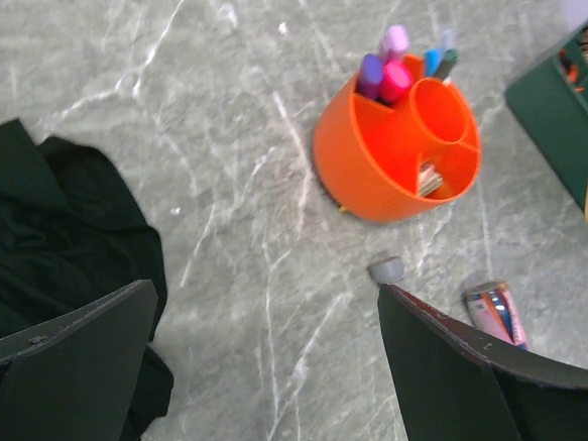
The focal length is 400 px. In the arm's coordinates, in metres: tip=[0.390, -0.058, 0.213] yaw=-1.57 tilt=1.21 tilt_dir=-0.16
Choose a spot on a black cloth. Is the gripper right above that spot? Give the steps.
Black cloth: at (56, 234)
Where the gripper would land: (182, 331)
Gap right in the picture ≈ -0.101 m
Gap up in the picture ≈ 0.063 m
Picture right, in the arm's axes = (cos(yaw), sin(yaw)) = (cos(-1.57), sin(-1.57)) = (0.001, -1.000)
Picture up, in the arm's axes = (-sin(yaw), cos(yaw)) = (1.000, 0.001)
Move = gap right * picture right + gap up * picture up = -0.101 * (0.001, -1.000) + 0.063 * (1.000, 0.001) = (0.063, 0.101) m
Target = tip + move = (0.390, -0.058) + (0.063, 0.101) = (0.453, 0.043) m
Distance to move = sqrt(0.063^2 + 0.101^2) = 0.119 m
Lined up (within 0.02 m)? 0.119 >= 0.02, so no
